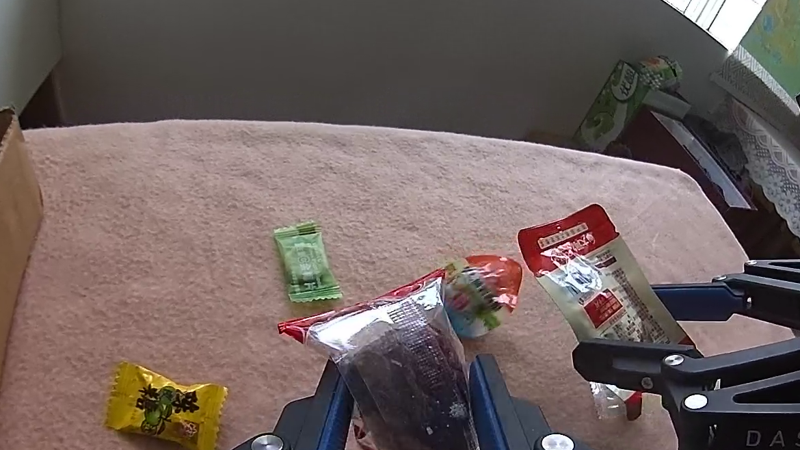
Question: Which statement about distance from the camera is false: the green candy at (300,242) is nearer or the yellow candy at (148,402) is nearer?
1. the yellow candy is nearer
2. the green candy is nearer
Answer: 2. the green candy is nearer

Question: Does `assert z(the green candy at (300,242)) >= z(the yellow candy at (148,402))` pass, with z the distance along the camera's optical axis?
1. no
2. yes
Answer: 2. yes

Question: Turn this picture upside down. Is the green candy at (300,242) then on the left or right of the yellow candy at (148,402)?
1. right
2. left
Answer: 2. left

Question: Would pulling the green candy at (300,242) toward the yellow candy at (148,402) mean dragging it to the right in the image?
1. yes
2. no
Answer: 2. no

